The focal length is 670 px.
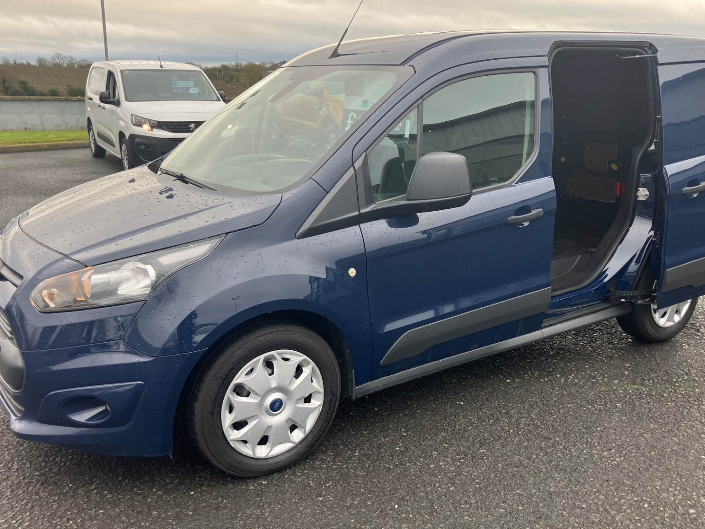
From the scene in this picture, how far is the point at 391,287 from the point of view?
2979 millimetres

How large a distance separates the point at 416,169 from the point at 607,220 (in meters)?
2.12

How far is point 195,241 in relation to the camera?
265cm

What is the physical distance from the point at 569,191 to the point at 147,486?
3.37m

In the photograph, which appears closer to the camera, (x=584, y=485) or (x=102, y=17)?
(x=584, y=485)

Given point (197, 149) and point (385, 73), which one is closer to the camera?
point (385, 73)

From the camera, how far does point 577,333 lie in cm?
453

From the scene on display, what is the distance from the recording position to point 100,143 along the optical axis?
509 inches

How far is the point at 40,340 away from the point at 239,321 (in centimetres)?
72

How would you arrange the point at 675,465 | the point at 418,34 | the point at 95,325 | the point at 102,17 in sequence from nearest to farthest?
the point at 95,325 < the point at 675,465 < the point at 418,34 < the point at 102,17

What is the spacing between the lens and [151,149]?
10.1 m

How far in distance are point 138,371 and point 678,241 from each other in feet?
9.85

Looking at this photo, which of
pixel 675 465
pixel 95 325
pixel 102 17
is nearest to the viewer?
pixel 95 325

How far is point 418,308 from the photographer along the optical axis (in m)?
3.09

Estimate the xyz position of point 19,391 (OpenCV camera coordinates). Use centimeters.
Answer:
(-128, 49, 262)

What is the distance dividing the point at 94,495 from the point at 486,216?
210 centimetres

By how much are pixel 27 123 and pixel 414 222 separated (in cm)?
2199

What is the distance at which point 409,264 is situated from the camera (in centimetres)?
300

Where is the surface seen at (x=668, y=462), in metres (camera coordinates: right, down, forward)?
(1.43, 0.90, 2.99)

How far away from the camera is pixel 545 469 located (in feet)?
9.65

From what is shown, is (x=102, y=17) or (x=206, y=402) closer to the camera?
(x=206, y=402)

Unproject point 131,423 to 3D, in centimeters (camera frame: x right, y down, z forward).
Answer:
(-85, 61, 260)

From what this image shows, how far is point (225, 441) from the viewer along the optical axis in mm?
2761
